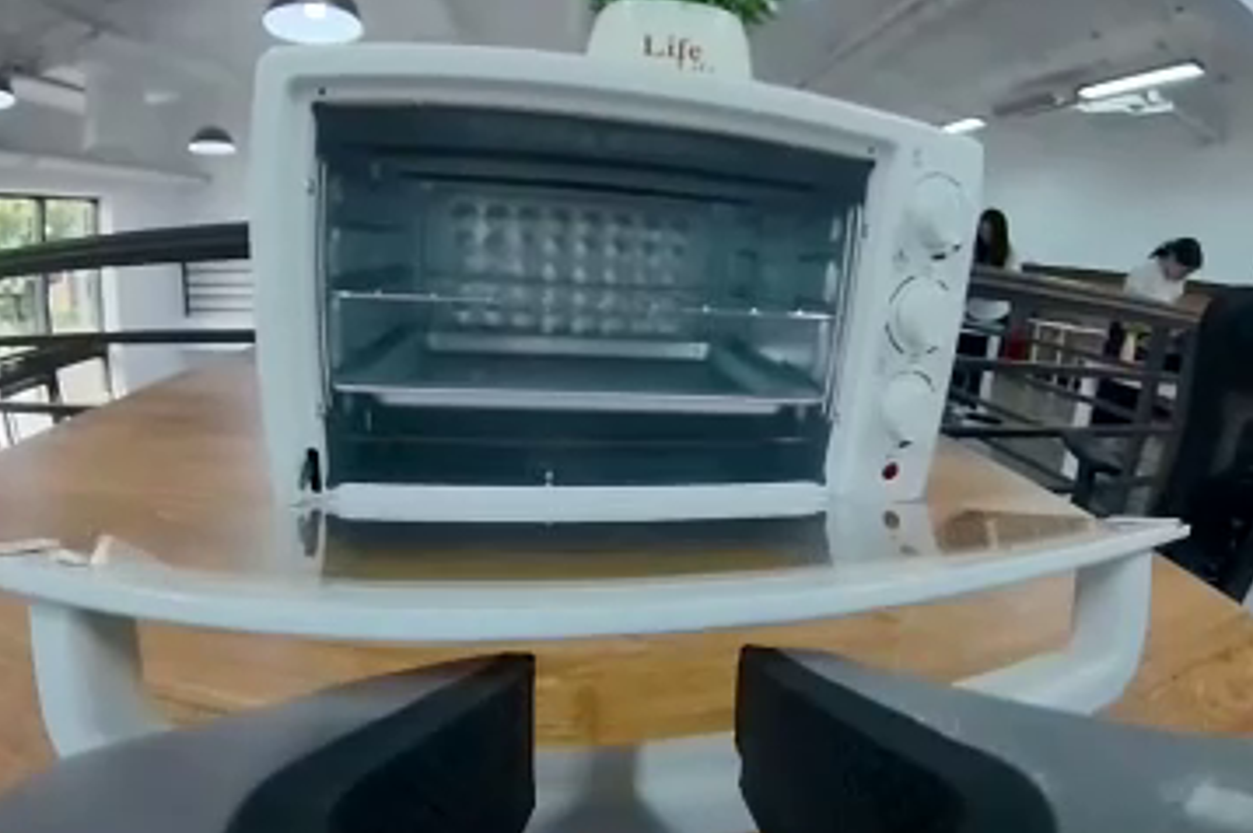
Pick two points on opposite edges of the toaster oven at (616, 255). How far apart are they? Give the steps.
True size ~ 25.0 cm
Endpoints: (616, 64), (616, 519)
Apparent size = 519 - 64 = 455 px
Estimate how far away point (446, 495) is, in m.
0.285
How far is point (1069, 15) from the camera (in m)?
3.144
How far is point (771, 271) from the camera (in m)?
0.435
